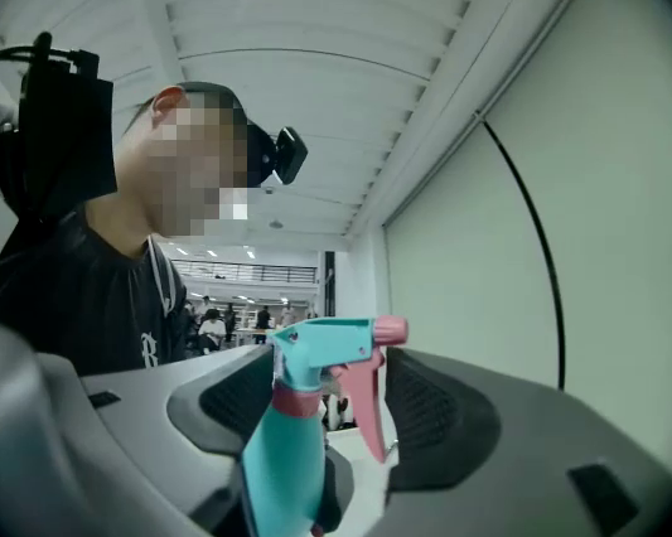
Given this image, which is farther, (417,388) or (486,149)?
(486,149)

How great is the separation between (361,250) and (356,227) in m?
0.327

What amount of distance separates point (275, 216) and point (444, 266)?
2.312 meters

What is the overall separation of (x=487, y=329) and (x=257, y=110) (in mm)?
2342

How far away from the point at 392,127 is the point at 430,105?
0.428 meters

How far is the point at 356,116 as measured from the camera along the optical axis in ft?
4.323

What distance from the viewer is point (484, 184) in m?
1.029

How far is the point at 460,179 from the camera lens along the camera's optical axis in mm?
1217

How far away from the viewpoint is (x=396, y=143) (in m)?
1.536

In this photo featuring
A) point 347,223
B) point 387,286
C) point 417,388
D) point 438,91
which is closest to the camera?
point 417,388

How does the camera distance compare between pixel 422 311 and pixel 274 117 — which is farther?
pixel 422 311

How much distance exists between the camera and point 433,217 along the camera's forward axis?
1.546 m

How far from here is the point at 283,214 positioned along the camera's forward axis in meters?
2.671

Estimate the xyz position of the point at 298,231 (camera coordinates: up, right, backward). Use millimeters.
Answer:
(633, -645, -3146)

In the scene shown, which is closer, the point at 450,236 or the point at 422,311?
the point at 450,236

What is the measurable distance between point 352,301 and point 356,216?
1.278m

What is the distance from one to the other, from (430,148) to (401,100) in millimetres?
461

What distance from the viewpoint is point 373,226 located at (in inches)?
96.58

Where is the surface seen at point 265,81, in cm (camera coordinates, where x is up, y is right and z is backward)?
(137.0, -50.7, -96.2)

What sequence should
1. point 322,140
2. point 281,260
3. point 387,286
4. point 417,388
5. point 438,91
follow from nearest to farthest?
point 417,388 < point 438,91 < point 322,140 < point 387,286 < point 281,260

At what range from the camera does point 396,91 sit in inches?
42.91

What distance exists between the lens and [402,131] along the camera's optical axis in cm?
141.9

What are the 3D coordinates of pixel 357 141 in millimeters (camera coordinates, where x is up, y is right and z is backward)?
(1190, 214, -1564)
